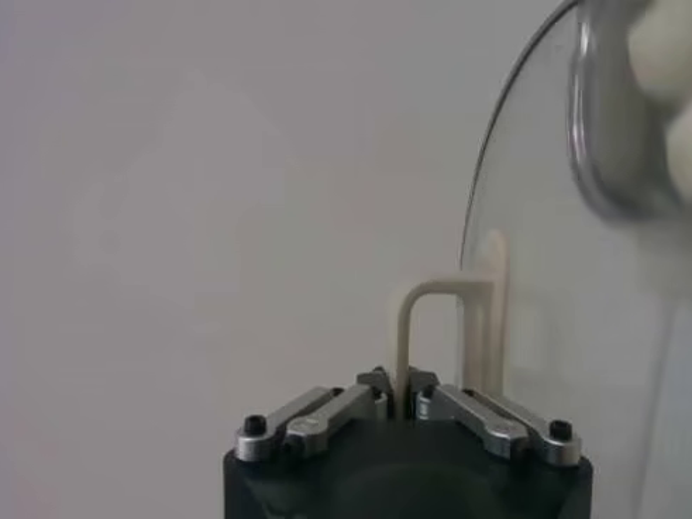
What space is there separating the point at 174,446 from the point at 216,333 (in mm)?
174

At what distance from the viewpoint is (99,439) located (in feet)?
2.176

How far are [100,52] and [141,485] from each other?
57.5 centimetres

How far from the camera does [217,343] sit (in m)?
0.619

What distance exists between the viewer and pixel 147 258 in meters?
0.619

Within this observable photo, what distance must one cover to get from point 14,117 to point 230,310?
0.367 meters

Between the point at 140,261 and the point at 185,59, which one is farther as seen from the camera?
the point at 140,261

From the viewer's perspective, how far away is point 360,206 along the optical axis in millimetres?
569

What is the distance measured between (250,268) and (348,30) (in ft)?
1.024

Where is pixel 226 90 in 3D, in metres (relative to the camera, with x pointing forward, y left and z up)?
(0.576, 0.145, 0.205)

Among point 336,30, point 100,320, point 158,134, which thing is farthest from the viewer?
point 100,320

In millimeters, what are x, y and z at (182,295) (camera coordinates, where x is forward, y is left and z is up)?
(618, 212, -47)

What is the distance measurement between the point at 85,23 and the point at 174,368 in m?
0.445

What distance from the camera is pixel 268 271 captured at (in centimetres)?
59.7

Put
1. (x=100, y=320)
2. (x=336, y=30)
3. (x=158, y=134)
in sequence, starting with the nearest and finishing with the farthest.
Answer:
1. (x=336, y=30)
2. (x=158, y=134)
3. (x=100, y=320)

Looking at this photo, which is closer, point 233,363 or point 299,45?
point 299,45

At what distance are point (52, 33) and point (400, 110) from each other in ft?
1.444

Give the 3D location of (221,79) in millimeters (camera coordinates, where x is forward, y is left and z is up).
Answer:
(575, 150, 218)

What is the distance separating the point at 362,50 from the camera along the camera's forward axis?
546 millimetres

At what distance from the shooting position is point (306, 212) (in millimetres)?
580

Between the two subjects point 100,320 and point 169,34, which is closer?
point 169,34

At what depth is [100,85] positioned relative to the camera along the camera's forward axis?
0.595m

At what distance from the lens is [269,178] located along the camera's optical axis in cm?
58.2
